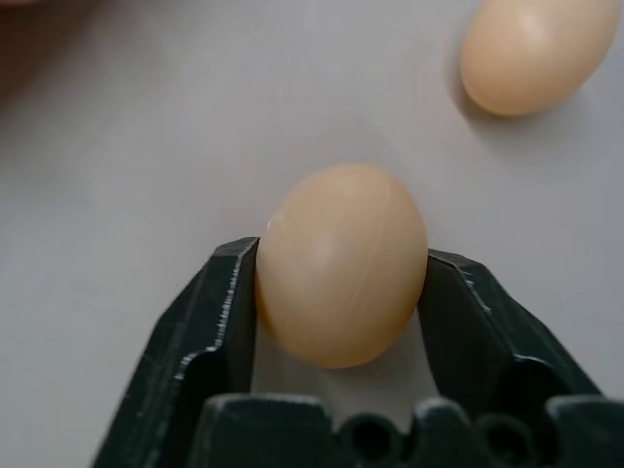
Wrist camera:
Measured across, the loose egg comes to 3.7 cm.
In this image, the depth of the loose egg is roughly 7.5 cm.
